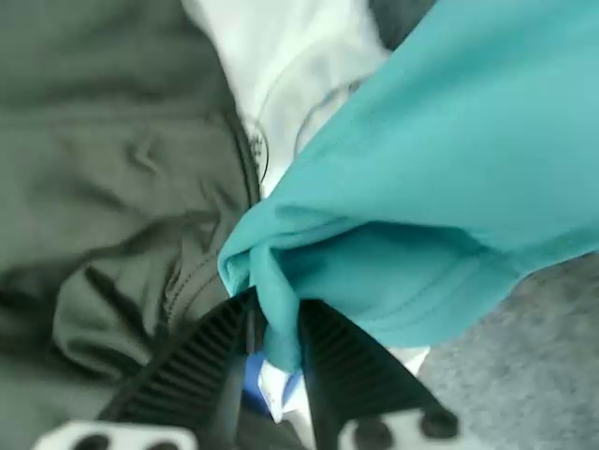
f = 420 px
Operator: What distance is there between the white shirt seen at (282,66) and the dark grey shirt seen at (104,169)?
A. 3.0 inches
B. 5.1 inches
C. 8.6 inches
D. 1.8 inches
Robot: A.
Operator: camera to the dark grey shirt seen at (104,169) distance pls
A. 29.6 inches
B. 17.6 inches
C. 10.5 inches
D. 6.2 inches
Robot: D.
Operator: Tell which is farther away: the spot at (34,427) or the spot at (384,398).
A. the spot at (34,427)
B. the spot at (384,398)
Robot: A.
